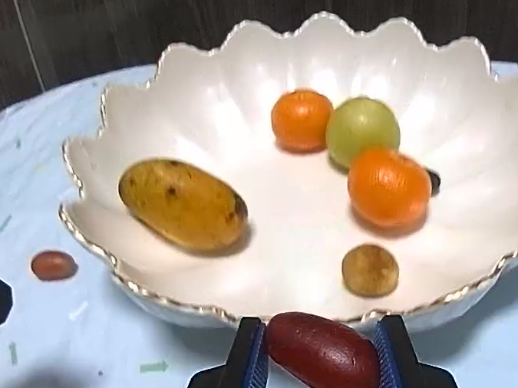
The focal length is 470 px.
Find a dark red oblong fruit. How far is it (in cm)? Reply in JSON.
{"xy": [324, 355], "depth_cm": 11.1}
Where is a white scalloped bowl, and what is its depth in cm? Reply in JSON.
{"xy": [474, 77], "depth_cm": 30.7}
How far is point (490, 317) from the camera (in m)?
0.224
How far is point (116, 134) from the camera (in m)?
0.280
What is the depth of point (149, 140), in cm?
30.5
